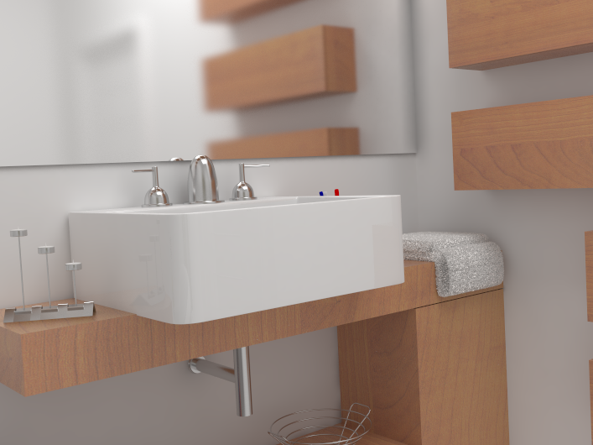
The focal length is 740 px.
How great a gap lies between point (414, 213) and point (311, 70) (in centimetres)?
66

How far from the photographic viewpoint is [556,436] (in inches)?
90.2

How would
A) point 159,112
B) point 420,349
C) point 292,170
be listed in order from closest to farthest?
point 159,112
point 420,349
point 292,170

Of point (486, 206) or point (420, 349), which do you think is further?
point (486, 206)

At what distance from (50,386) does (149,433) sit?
1.95ft

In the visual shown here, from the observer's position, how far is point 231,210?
60.0 inches

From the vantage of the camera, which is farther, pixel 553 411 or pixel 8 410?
pixel 553 411

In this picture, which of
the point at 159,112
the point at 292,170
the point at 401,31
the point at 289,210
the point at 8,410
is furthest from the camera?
the point at 401,31

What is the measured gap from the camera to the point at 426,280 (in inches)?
85.5

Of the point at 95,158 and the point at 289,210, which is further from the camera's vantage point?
the point at 95,158

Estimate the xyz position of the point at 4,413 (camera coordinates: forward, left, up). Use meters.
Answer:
(1.79, 0.69, -0.45)

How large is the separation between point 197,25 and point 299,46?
0.37 meters

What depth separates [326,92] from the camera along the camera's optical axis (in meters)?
2.38

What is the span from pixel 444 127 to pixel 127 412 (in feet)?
4.53

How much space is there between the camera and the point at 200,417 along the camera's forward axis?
6.97ft

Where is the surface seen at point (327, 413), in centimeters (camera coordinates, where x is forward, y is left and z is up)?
(242, -10, -62)

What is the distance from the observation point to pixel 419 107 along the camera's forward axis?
8.60ft

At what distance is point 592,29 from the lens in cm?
191

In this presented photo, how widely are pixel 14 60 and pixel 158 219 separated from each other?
0.62 metres

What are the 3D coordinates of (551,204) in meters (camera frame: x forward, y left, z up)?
(2.24, -0.77, 0.05)

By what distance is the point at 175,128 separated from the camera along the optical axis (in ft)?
6.72

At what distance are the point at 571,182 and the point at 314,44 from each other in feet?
2.94

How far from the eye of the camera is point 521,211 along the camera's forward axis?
2.32 meters
